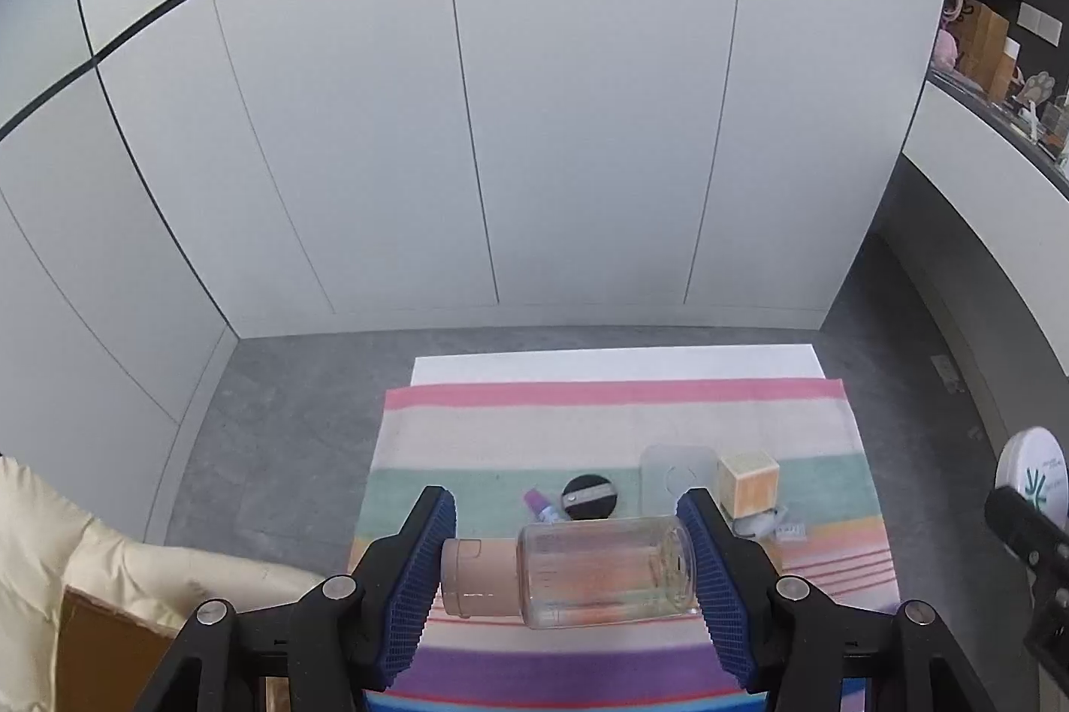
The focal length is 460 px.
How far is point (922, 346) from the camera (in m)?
1.160
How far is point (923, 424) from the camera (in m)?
1.000
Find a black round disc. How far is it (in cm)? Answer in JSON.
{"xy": [587, 498], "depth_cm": 45.8}
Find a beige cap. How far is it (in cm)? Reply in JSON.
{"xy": [475, 579], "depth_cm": 9.8}
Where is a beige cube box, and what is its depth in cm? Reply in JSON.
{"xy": [750, 484], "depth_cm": 41.4}
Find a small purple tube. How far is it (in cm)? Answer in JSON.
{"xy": [540, 503], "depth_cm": 46.5}
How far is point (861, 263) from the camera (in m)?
1.389
